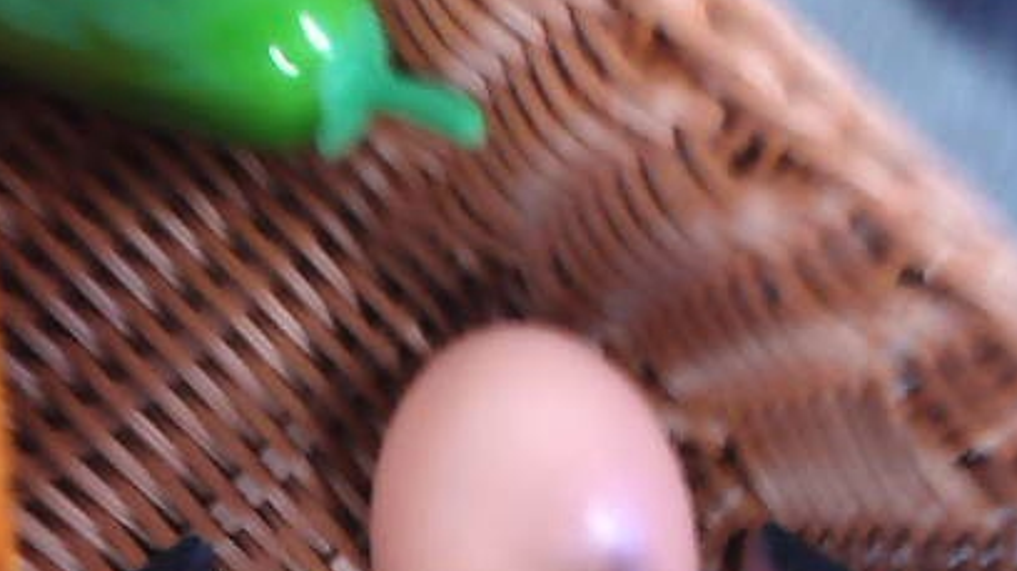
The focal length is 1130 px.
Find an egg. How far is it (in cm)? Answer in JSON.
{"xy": [532, 527], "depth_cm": 14.4}
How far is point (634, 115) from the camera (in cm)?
15.0
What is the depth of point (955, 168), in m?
0.207
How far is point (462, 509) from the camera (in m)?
0.146
